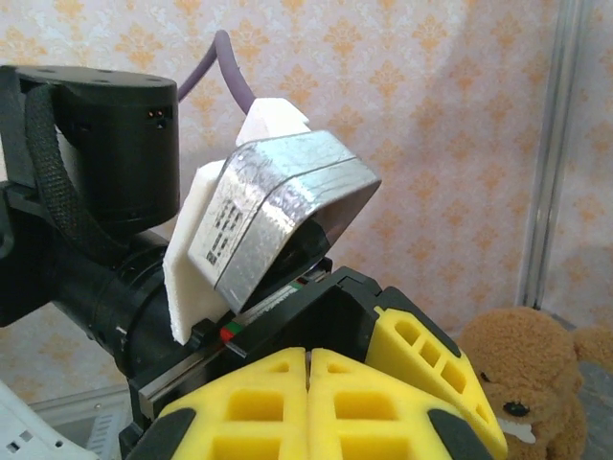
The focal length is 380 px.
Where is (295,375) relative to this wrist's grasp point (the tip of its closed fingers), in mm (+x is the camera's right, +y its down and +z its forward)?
(-3, -5, -17)

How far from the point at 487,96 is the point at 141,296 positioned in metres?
0.673

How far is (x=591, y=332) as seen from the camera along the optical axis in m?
0.406

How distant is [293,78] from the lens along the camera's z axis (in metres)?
0.556

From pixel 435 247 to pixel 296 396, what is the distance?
696mm

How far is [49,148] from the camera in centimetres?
12.0

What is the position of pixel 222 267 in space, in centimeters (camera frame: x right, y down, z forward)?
(-2.2, 1.0, 9.6)

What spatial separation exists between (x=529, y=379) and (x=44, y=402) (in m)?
0.714

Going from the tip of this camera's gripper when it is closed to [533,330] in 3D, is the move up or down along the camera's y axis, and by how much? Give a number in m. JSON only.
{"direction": "down", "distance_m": 0.071}

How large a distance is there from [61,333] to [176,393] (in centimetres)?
61.2

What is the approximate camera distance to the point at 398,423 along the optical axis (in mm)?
61

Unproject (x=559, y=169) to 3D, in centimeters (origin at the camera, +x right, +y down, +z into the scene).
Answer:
(47.2, -10.9, 70.1)

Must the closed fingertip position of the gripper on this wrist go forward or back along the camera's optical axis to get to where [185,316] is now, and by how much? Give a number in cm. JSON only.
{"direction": "forward", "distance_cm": 2.7}

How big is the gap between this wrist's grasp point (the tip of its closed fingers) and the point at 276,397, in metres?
0.023

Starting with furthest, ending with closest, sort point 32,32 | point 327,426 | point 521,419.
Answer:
point 32,32 → point 521,419 → point 327,426

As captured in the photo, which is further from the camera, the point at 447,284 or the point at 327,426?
the point at 447,284

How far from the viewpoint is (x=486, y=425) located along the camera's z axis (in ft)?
0.407

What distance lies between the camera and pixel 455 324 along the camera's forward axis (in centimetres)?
79.8

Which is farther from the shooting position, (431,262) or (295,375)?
(431,262)

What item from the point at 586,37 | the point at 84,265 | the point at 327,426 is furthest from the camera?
the point at 586,37

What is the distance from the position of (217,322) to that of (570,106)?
0.775 meters

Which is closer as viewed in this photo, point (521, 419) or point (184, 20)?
point (521, 419)

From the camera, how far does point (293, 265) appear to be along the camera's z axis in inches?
4.29

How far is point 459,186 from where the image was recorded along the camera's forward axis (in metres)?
0.690

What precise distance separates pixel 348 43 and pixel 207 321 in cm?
54.0

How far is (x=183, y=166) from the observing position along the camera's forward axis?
557 mm

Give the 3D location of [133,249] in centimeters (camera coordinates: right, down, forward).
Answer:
(-7.6, 1.0, 16.0)
